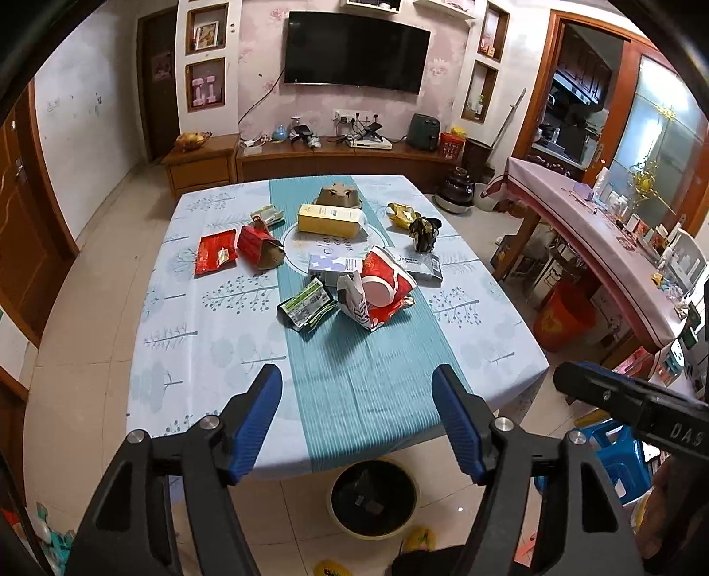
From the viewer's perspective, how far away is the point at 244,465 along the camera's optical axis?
6.9 centimetres

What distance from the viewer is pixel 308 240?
19.74 inches

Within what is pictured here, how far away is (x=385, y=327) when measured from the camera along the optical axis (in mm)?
393

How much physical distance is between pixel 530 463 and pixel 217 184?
74.05 inches

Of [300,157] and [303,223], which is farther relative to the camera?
[300,157]

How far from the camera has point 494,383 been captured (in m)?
0.35

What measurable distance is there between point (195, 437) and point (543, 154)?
9.821ft

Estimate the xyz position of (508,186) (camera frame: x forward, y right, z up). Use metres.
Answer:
(1.122, 0.780, 0.564)

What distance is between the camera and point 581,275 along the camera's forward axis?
1.15 meters

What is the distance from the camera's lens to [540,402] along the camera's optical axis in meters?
1.00

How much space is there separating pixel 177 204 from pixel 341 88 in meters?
1.47

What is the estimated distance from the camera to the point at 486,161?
2013 millimetres

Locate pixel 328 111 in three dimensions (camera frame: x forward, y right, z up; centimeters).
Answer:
(175.5, -19.0, 145.7)

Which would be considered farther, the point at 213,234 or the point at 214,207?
the point at 214,207

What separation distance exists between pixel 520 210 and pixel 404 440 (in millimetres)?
2725

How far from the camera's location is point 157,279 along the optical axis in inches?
15.59

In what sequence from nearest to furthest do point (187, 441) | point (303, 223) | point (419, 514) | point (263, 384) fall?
point (187, 441)
point (263, 384)
point (303, 223)
point (419, 514)

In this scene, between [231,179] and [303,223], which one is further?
[231,179]

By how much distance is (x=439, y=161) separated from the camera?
1.92 metres

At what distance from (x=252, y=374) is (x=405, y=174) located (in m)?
2.03

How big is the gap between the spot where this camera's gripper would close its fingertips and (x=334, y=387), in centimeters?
20.8

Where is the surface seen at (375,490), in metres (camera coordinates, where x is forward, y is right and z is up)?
(0.693, 0.069, -0.591)

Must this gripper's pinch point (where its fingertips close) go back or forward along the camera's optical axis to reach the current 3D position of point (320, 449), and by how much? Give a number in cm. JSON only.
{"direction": "forward", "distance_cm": 14.0}

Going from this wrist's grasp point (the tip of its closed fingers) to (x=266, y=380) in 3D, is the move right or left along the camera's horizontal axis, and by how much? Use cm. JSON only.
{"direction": "left", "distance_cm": 3.5}

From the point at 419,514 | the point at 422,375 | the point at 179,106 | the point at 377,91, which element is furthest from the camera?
the point at 377,91

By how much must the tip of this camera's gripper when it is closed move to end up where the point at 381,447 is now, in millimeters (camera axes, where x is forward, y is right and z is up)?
(168, 35, -146)

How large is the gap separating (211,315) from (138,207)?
2237 mm
